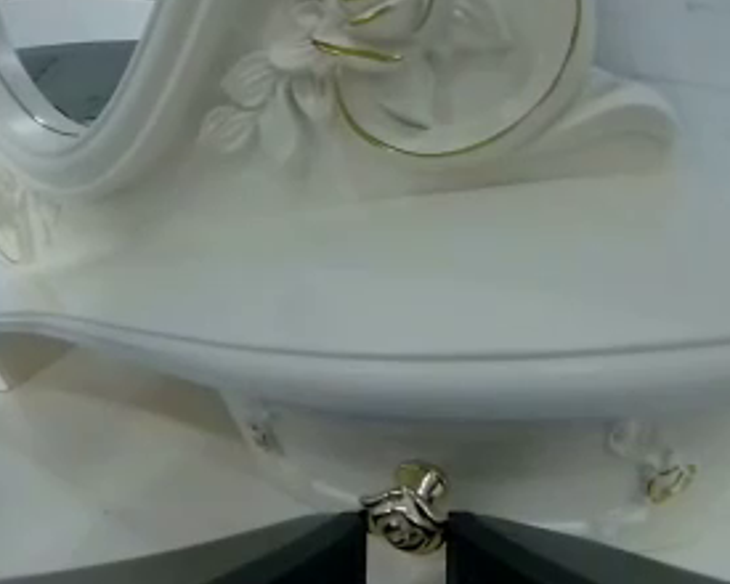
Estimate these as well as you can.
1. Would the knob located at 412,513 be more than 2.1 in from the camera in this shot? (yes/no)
Yes.
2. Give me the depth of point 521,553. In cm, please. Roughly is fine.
Approx. 7 cm.
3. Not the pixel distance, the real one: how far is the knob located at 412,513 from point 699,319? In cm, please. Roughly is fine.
Approx. 8 cm.
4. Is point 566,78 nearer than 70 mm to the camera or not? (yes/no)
No.
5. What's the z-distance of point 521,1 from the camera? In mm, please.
Approx. 132 mm.
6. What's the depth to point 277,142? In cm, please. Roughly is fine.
Approx. 21 cm.
